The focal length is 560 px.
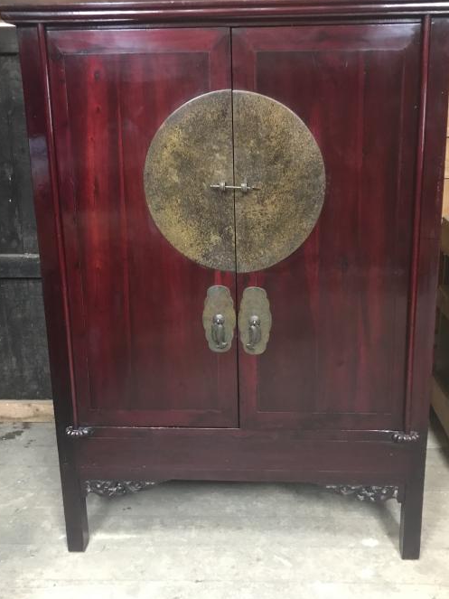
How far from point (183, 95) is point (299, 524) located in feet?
4.59

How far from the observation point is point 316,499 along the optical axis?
1.99 metres

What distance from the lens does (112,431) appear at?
171cm

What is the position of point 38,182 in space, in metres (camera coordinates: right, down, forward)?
(-0.51, -0.32, 1.52)

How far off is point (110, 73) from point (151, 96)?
119 millimetres

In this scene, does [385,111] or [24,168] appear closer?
[385,111]

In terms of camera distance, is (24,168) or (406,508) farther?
(24,168)

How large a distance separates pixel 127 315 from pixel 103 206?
32 cm

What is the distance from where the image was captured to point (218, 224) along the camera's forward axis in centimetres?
150

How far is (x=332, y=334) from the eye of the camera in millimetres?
1584

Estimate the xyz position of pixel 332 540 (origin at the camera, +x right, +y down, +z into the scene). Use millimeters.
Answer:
(347, 769, 1799)

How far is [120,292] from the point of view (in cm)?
161

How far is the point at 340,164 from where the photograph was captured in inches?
56.8

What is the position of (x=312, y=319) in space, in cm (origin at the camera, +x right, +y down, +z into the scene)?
(25, 6, 158)

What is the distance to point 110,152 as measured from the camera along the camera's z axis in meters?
1.49

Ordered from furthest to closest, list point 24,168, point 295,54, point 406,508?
1. point 24,168
2. point 406,508
3. point 295,54

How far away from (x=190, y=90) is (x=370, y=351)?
2.86 ft

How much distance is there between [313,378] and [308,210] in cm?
49

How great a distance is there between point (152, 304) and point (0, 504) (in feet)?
3.34

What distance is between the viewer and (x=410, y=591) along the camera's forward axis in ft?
5.21

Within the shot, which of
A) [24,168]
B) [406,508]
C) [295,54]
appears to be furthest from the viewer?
[24,168]

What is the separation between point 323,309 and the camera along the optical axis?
1566 millimetres

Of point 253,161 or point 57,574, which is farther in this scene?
point 57,574
